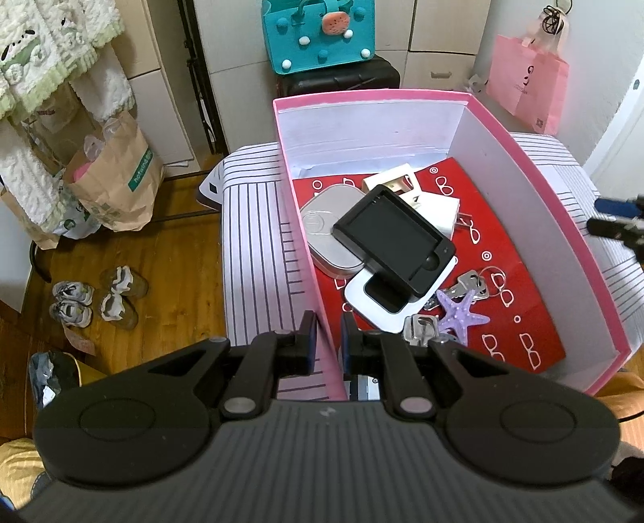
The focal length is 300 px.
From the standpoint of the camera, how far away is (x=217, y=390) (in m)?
0.071

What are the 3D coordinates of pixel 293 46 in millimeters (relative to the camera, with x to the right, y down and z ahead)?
(-81, -533, 663)

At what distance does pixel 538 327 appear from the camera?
0.211 metres

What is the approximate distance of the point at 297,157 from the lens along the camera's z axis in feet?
0.979

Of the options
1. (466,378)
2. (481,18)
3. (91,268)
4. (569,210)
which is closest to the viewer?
(466,378)

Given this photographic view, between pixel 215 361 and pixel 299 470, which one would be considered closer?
pixel 299 470

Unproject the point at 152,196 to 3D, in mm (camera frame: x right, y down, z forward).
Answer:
(-605, -182, 927)

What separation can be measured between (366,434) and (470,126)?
320 mm

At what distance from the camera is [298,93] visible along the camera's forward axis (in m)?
0.749

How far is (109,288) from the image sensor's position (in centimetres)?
91.8

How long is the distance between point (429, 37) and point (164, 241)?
4.297ft

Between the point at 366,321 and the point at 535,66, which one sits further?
the point at 535,66

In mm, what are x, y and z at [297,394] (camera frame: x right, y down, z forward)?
(-20, 110, 207)

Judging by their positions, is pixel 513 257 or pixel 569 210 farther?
pixel 569 210

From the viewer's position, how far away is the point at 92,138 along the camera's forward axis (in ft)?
2.398

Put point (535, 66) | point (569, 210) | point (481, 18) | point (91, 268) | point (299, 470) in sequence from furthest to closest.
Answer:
1. point (91, 268)
2. point (481, 18)
3. point (535, 66)
4. point (569, 210)
5. point (299, 470)

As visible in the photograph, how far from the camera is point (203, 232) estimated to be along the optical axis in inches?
43.95

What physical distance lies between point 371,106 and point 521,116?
877mm

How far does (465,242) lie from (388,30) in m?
0.946

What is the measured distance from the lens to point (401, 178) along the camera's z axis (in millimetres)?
286

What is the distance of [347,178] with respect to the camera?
31.1 centimetres

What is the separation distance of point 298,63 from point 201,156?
2.346 ft

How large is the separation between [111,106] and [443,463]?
1157mm
